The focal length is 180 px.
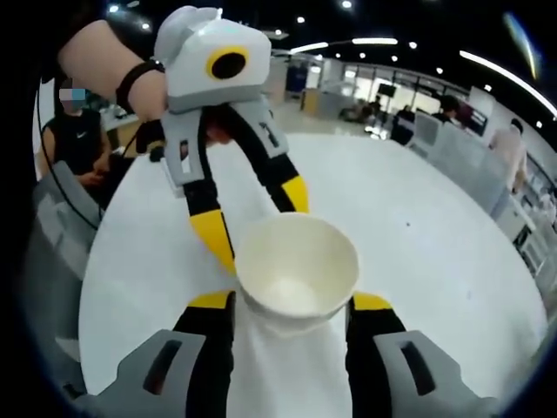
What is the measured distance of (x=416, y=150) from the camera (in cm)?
164.7

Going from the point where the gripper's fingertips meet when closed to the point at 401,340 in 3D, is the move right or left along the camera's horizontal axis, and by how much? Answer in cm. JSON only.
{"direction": "right", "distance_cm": 3.4}

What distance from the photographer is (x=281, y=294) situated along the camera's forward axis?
0.128 m

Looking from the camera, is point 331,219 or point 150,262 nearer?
point 150,262

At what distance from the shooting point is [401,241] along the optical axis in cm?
27.4

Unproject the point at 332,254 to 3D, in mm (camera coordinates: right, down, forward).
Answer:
(31, 30, 123)

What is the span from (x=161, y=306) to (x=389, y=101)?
17.688 ft

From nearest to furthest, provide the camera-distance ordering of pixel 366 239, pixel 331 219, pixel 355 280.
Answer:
pixel 355 280
pixel 366 239
pixel 331 219

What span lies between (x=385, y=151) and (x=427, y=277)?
1.956 feet

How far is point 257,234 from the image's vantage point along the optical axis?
4.73 inches

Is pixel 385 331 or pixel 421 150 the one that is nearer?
pixel 385 331

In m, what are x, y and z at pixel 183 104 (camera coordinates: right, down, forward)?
(-0.074, -0.075, 0.099)

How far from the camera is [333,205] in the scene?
33.1 cm

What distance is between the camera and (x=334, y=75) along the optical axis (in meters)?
4.143

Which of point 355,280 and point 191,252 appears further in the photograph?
point 191,252

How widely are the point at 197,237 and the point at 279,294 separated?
0.549ft

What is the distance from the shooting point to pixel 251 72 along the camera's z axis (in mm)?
102

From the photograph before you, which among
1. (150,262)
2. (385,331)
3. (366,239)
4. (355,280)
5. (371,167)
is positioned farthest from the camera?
(371,167)

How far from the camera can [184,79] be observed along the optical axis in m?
0.081

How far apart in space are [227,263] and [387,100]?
5.317 meters

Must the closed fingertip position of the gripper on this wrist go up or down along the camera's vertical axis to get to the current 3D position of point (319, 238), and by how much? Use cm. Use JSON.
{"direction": "up", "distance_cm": 3.7}

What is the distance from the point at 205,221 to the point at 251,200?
0.208m

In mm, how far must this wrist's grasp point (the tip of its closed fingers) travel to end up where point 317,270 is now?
16

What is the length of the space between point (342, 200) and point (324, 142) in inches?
14.00

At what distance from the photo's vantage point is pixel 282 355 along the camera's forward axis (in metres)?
0.138

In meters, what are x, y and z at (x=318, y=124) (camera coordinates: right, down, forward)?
(0.716, -2.028, 3.895)

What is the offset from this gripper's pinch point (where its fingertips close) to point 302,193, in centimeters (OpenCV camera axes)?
(0.0, -7.0, 1.7)
